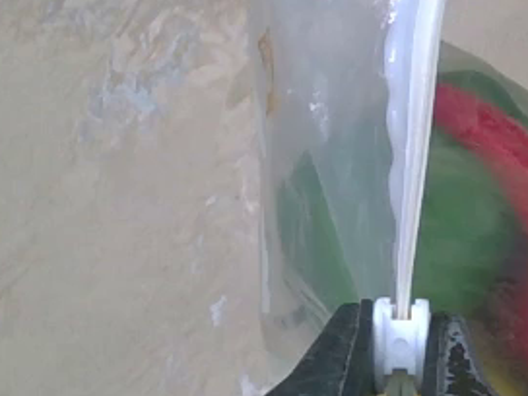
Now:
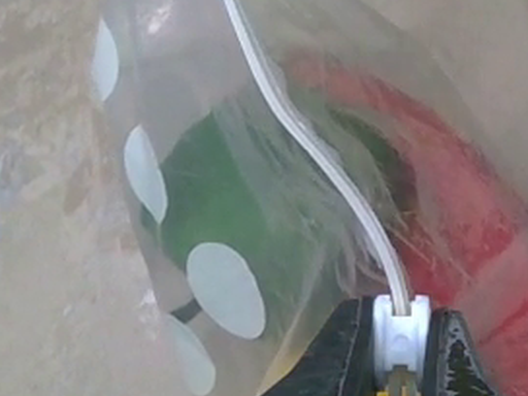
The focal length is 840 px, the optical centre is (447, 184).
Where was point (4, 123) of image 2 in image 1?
[187, 4]
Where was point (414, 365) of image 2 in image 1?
on the gripper
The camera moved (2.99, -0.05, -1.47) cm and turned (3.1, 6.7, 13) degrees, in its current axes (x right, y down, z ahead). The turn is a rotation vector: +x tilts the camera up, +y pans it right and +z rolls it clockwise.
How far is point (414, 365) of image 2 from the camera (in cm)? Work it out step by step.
Match in image 1: it moves with the camera, so can't triangulate
Depth ≈ 11.1 cm
